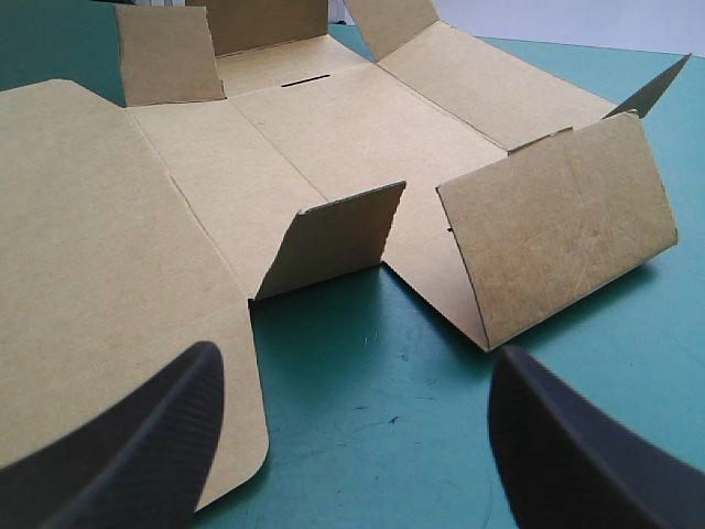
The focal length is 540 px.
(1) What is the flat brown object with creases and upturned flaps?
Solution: It is an unfolded cardboard box.
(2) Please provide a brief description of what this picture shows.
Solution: An unfolded brown cardboard box with several raised flaps lies on a teal surface, with two dark gripper fingers visible at the bottom of the view.
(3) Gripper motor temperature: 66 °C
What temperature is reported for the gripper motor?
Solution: The gripper motor temperature is reported as 66 °C.
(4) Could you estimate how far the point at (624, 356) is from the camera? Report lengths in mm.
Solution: 329
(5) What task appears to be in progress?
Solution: Folding a cardboard box.
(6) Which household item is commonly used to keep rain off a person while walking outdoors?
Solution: An umbrella.
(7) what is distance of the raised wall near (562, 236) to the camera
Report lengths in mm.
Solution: 334
